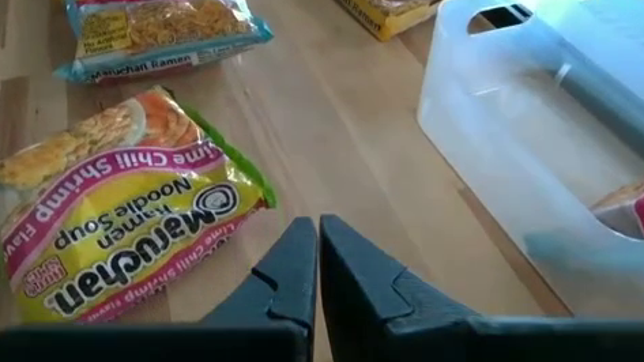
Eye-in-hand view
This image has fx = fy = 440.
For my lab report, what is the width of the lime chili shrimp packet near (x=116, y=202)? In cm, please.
12.5 cm.
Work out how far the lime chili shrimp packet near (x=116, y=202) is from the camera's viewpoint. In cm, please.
21.5 cm.
